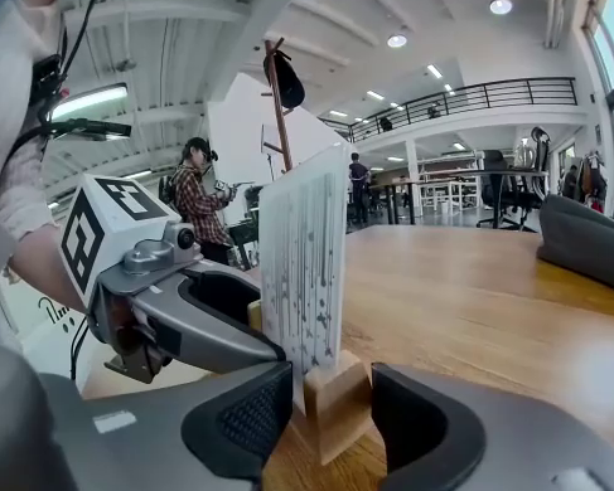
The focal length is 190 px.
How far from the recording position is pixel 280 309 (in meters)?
0.111

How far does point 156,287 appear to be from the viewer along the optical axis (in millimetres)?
113

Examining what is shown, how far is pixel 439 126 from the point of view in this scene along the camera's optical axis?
4.420 meters

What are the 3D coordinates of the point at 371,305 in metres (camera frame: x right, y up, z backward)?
(0.087, -0.081, -0.241)

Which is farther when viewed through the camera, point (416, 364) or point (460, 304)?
point (460, 304)

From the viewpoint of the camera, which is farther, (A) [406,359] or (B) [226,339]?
(A) [406,359]

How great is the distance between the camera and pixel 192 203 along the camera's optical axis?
1.347 metres

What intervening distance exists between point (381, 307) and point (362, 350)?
0.081 metres

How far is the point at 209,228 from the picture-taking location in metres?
1.458

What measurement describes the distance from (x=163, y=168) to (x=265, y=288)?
224.94 inches

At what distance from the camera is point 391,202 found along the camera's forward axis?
3.315m

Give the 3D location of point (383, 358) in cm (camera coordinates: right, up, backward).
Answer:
(7.0, -10.5, -15.0)

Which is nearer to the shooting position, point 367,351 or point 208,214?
point 367,351

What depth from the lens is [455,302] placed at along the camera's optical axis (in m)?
0.195

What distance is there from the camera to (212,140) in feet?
7.783

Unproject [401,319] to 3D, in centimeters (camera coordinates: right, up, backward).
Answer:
(11.1, -8.7, -19.8)

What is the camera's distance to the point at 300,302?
0.329 ft

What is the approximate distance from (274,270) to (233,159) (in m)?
3.017

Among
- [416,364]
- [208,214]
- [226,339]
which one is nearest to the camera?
[226,339]

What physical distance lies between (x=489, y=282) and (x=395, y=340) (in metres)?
0.197

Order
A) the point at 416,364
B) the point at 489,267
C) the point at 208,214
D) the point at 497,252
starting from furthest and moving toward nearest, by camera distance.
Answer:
the point at 208,214 → the point at 497,252 → the point at 489,267 → the point at 416,364

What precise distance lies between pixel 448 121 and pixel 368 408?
6.784 meters

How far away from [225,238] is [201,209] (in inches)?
11.73
